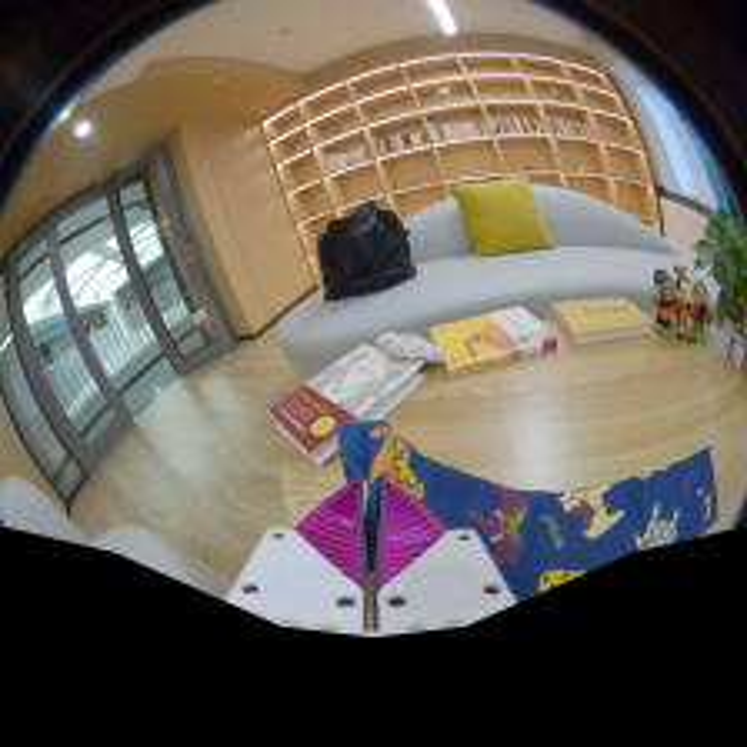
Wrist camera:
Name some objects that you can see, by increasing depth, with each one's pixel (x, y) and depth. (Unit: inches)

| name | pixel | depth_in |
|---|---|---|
| yellow book | [615, 318] | 15.6 |
| red and white book | [365, 385] | 17.3 |
| yellow book | [508, 335] | 18.4 |
| white crumpled tissue | [395, 345] | 18.5 |
| gray sofa | [601, 251] | 36.8 |
| black bag | [365, 251] | 38.8 |
| yellow pillow | [501, 215] | 42.5 |
| glass door | [175, 291] | 84.8 |

